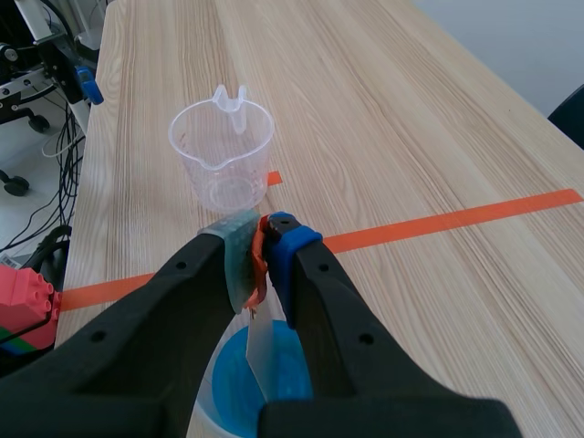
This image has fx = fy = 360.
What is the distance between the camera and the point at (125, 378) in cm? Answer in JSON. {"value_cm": 6.3}
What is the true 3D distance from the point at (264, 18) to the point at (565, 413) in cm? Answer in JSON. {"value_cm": 70.5}
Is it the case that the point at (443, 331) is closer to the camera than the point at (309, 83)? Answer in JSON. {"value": true}
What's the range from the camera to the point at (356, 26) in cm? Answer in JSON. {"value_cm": 64.6}
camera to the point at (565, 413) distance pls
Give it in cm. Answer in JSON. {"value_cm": 25.7}
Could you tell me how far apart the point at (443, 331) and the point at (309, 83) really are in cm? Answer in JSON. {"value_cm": 38.7}
